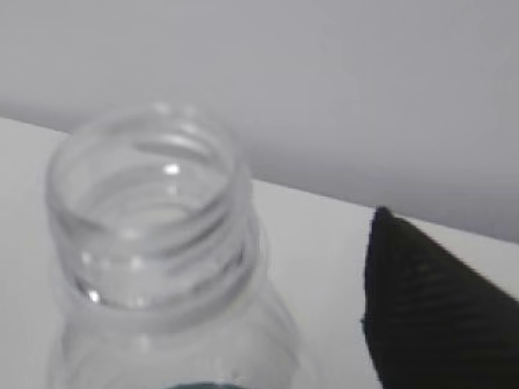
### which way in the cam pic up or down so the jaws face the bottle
It has to go down to point at the bottle.

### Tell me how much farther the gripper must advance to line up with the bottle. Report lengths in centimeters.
Still 11 centimeters.

